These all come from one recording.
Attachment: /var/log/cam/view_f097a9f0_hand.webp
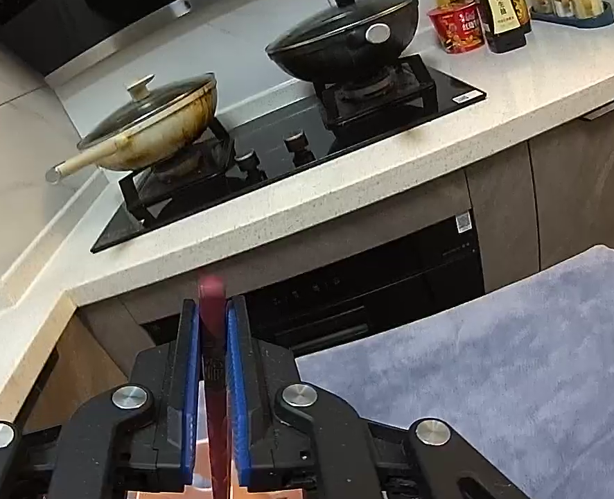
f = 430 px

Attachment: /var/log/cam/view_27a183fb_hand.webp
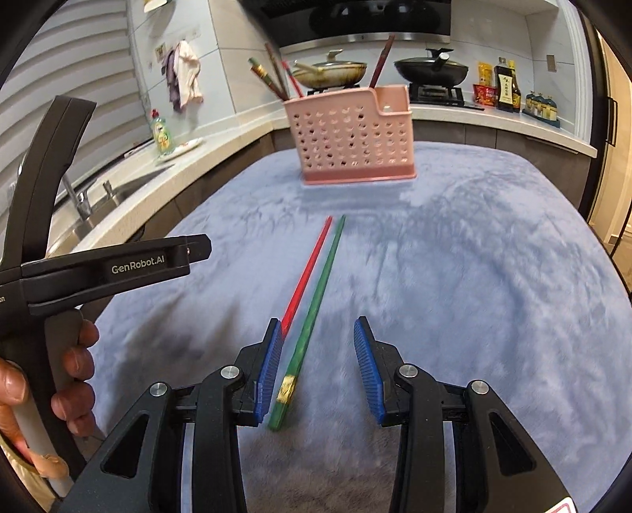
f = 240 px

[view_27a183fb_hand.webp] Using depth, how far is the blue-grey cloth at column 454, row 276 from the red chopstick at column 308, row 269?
The direct distance between the blue-grey cloth at column 454, row 276 and the red chopstick at column 308, row 269 works out to 13.5cm.
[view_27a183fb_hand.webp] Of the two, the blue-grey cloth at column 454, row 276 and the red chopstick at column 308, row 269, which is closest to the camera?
Between the blue-grey cloth at column 454, row 276 and the red chopstick at column 308, row 269, the one that comes first in depth is the blue-grey cloth.
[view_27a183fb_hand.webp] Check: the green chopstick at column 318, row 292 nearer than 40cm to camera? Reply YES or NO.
YES.
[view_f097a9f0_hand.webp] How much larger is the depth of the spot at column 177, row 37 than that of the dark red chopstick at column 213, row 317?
The range offset of the spot at column 177, row 37 beyond the dark red chopstick at column 213, row 317 is 86.7cm.
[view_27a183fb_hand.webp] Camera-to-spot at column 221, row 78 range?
The camera sees the spot at column 221, row 78 at a depth of 67.1cm.
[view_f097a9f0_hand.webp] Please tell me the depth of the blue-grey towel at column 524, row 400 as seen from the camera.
The estimated depth of the blue-grey towel at column 524, row 400 from the camera is 30.0cm.
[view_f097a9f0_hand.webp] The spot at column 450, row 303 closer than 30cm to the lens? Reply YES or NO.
NO.
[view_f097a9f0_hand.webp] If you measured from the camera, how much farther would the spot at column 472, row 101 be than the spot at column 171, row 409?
The front-to-back separation from the spot at column 171, row 409 back to the spot at column 472, row 101 is 56.7cm.
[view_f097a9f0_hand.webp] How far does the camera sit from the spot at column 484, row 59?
Looking through the camera, the spot at column 484, row 59 is about 80.4cm away.
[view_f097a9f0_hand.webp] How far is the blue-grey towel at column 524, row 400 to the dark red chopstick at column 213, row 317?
As the crow flies, the blue-grey towel at column 524, row 400 to the dark red chopstick at column 213, row 317 is 29.8cm.
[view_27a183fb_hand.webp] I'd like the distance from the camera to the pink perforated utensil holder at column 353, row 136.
The pink perforated utensil holder at column 353, row 136 appears at a camera distance of 32.0cm.
